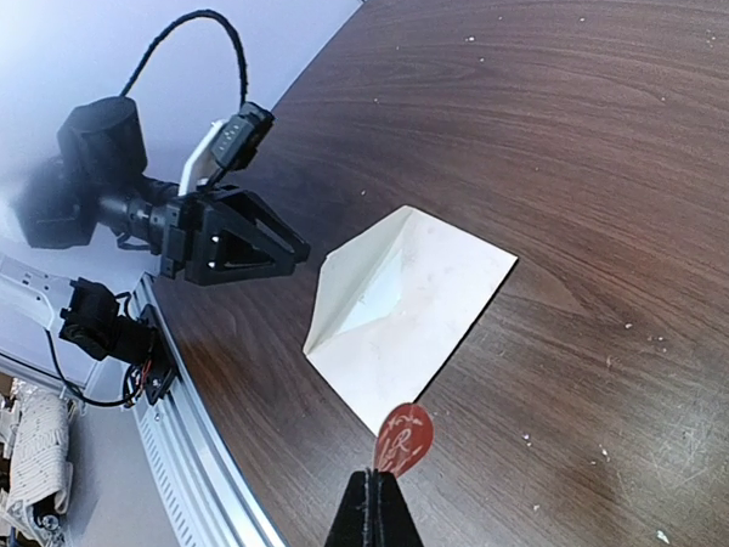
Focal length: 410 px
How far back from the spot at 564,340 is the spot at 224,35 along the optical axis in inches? About 15.5 in
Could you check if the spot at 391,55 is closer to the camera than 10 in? No
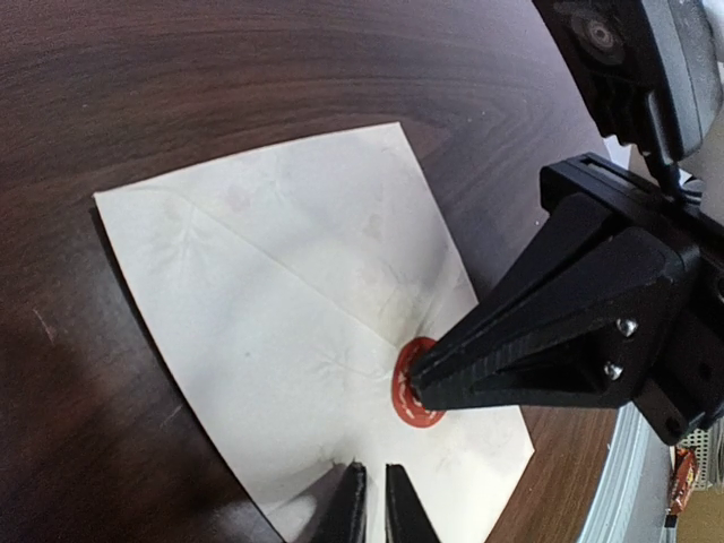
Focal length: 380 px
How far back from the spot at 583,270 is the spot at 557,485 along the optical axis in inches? About 3.4 in
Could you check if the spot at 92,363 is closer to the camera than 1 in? No
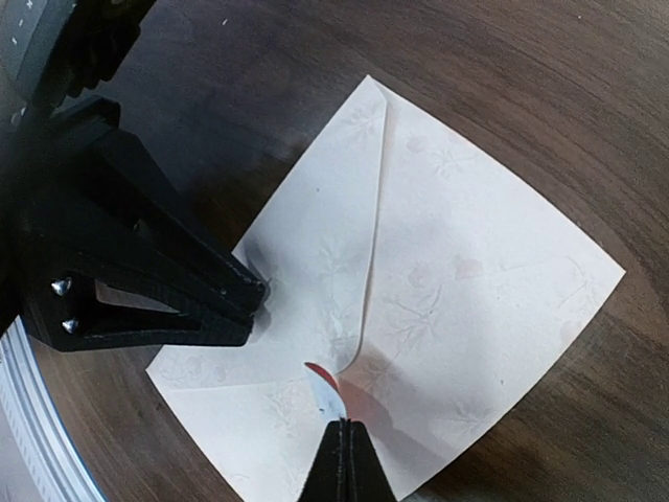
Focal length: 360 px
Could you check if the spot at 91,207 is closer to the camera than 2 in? No
